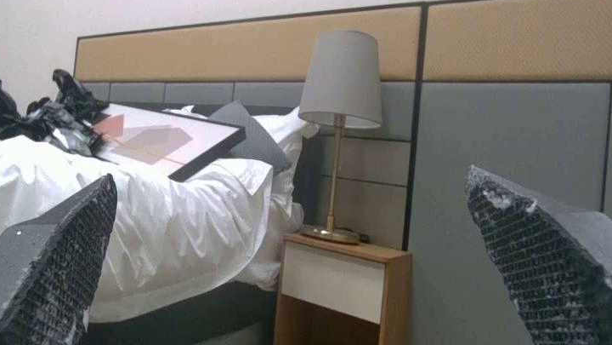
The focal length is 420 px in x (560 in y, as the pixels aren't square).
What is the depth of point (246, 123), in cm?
155.9
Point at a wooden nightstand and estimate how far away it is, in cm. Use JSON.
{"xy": [338, 278], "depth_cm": 138.9}
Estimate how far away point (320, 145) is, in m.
1.76
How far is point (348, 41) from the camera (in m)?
1.57
